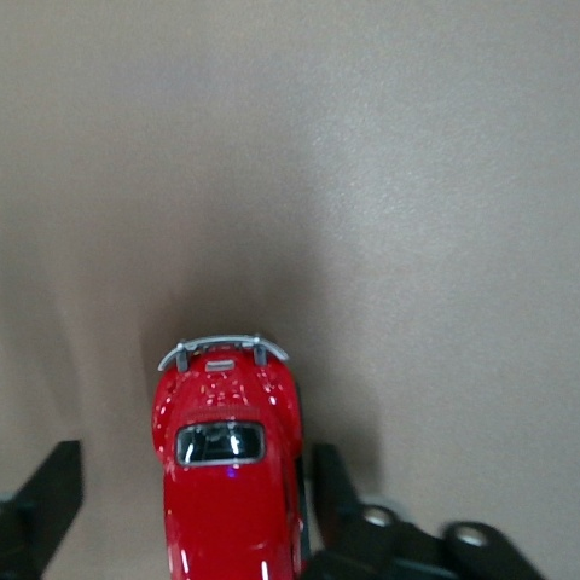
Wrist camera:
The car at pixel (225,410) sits 47 mm from the gripper's fingertips.
